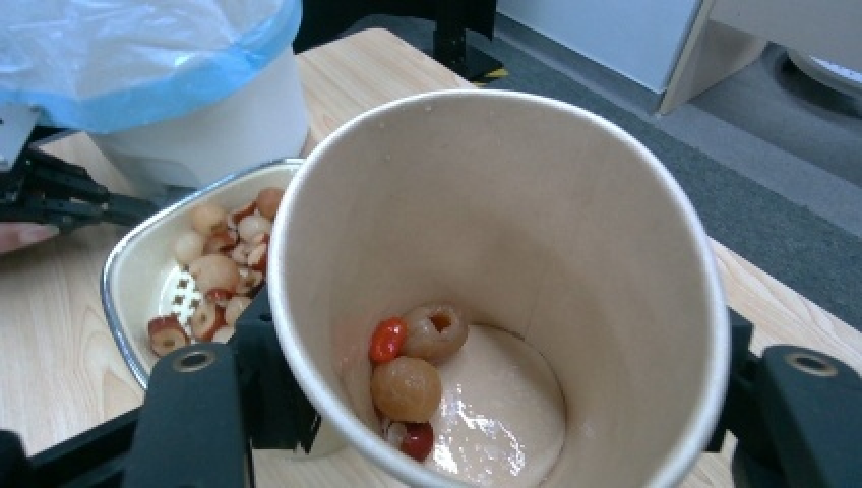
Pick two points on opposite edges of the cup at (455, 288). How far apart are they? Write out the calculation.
Actual size ≈ 7.0 cm
Endpoints: (269, 288), (720, 288)
Apparent size = 720 − 269 = 451 px
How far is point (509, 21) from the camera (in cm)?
181.2
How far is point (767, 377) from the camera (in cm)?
6.2
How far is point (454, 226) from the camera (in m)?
0.136
